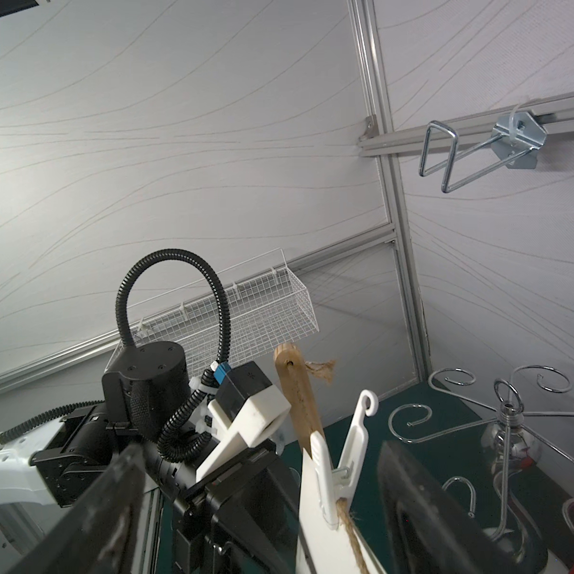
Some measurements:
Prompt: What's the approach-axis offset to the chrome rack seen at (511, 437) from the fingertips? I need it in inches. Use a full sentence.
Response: The approach depth from the fingertips to the chrome rack seen at (511, 437) is about 6.6 in.

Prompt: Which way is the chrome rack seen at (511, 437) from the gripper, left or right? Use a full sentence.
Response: Relative to the gripper, the chrome rack seen at (511, 437) is on the right.

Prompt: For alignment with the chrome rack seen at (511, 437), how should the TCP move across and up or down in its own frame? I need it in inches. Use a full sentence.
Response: To line the gripper up with the chrome rack seen at (511, 437) in its own frame, it should move 10.1 in to the right and 7.7 in down.

